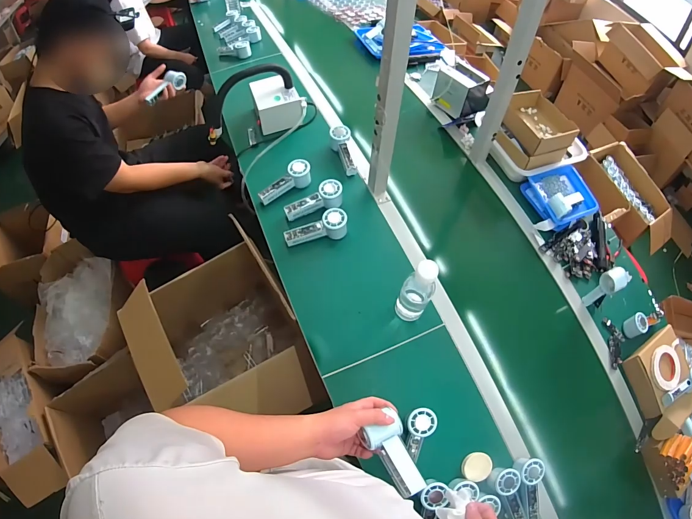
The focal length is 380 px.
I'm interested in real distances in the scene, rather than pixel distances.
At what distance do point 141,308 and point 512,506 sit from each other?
1.040 metres

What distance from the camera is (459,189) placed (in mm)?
1275

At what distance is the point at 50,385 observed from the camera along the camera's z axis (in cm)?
103.3

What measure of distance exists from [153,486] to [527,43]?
1.006m

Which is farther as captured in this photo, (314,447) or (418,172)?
(418,172)

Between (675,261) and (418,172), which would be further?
(675,261)

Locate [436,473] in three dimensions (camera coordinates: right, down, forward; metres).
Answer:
(0.187, 0.439, 0.666)

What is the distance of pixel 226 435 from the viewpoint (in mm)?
424

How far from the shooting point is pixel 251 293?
1.423 m

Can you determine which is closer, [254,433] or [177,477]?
[177,477]

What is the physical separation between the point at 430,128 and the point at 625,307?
34.71 inches

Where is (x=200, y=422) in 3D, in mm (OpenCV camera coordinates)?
(-182, 204, 414)

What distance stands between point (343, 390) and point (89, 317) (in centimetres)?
117.7

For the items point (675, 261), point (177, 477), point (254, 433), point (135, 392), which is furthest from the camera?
point (675, 261)

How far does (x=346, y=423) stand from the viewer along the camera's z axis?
0.508m

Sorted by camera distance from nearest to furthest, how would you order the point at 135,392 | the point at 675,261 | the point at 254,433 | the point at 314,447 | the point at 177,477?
the point at 177,477, the point at 254,433, the point at 314,447, the point at 135,392, the point at 675,261

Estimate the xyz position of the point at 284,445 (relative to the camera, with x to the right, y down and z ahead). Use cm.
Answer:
(-8.4, 25.5, 46.5)

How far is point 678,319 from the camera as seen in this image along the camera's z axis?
1.402 meters

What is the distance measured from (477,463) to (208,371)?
986 mm

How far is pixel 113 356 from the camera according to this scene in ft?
3.669

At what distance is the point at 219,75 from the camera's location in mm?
1290

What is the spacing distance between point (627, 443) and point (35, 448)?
2008mm

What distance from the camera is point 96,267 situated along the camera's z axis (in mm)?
1405
